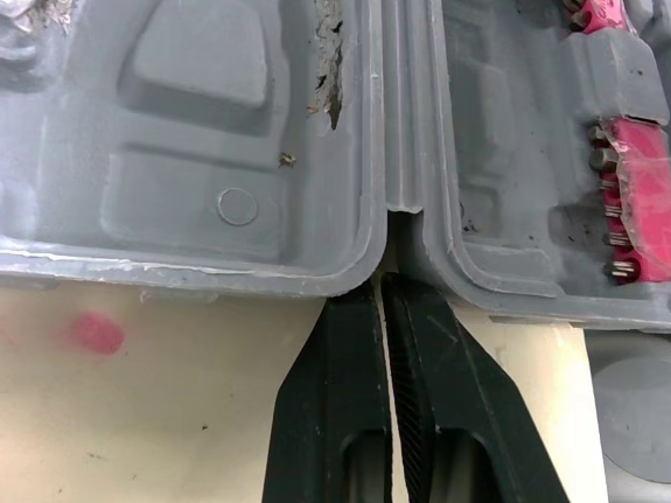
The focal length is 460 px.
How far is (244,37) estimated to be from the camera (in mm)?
98

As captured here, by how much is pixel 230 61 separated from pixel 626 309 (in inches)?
4.00

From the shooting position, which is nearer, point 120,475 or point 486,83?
point 120,475

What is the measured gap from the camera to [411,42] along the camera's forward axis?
92mm

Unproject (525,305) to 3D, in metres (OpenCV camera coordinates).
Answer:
(0.037, 0.010, 0.087)

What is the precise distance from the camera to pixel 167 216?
90mm

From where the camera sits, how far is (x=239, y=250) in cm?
9.3

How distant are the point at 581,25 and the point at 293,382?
137 mm

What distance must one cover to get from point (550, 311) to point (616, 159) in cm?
5.8

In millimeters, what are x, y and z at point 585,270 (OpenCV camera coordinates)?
(66, 5, 120)

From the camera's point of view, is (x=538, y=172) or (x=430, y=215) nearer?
(x=430, y=215)

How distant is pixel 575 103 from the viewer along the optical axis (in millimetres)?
128

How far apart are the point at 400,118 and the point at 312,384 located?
5.2cm

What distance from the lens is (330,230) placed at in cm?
8.7

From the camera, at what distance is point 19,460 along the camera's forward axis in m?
0.08

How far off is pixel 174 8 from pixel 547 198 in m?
0.10

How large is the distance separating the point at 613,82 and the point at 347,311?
0.342ft

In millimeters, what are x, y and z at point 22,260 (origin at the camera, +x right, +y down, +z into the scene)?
(-43, 1, 63)

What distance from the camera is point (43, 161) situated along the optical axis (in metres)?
0.08

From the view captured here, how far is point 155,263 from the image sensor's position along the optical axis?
68mm
